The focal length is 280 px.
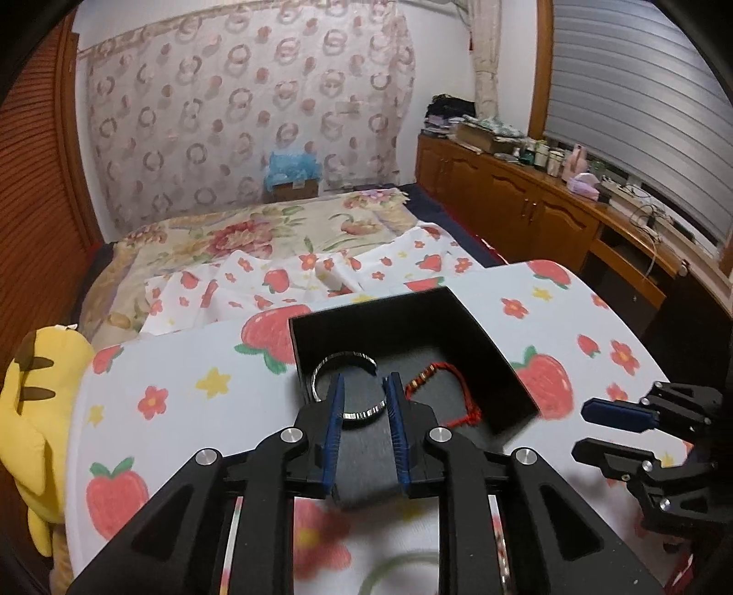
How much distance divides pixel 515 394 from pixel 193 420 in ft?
0.784

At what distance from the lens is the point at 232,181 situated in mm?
1632

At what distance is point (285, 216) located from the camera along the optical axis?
3.575 feet

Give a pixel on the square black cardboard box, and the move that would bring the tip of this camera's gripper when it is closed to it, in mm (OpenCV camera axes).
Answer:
(412, 365), offset (39, 11, 102)

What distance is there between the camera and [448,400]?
208 mm

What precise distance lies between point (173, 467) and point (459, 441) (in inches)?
8.06

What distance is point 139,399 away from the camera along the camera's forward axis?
186 millimetres

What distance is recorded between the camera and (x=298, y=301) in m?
0.676

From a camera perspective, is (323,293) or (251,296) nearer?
(251,296)

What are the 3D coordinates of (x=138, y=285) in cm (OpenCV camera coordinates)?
(-72.6, -8.3, 67.8)

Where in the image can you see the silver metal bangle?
[347, 389]

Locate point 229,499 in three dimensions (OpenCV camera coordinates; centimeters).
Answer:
(-3.9, 5.4, 6.0)

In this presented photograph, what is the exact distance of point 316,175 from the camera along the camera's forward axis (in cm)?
171.5

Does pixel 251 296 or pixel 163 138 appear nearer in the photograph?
pixel 251 296

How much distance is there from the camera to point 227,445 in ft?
0.566

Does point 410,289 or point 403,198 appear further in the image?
point 403,198

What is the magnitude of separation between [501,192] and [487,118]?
73.0 cm

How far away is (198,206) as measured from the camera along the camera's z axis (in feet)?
5.342

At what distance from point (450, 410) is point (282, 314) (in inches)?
7.10
